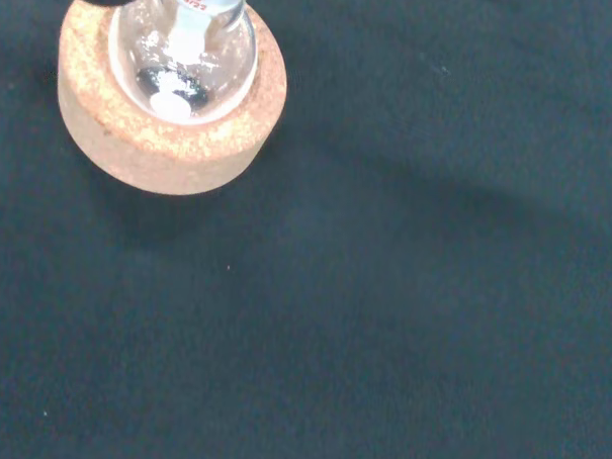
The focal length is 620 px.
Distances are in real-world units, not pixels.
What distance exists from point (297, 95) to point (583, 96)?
0.561 feet

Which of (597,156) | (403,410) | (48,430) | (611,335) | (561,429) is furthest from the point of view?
(597,156)

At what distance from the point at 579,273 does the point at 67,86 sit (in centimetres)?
23.4

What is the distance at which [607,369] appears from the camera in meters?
0.278

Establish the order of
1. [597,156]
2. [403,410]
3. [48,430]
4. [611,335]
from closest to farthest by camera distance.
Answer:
1. [48,430]
2. [403,410]
3. [611,335]
4. [597,156]

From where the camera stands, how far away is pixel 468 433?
0.240 m

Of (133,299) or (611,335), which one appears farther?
(611,335)

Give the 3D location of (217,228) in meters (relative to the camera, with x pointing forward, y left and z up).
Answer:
(0.231, 0.033, 0.000)

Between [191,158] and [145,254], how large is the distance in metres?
0.040

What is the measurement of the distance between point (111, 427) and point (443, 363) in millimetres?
127

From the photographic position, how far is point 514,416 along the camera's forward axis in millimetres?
251

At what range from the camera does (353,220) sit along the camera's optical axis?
0.836 feet

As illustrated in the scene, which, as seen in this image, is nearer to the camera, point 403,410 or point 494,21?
point 403,410

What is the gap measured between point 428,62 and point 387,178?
73 millimetres

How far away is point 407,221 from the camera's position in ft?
0.869

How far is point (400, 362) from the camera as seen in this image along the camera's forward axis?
240 millimetres

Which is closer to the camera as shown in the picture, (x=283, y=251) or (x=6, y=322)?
(x=6, y=322)

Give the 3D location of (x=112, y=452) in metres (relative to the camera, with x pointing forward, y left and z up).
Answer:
(0.191, 0.059, -0.069)

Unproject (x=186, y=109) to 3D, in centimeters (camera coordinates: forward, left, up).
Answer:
(20.7, 4.0, 4.0)

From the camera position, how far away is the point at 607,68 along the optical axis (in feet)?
1.170

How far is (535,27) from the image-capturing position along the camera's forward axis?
0.345 meters

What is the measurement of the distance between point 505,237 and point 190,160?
15.3 cm

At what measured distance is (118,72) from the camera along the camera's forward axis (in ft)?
0.661
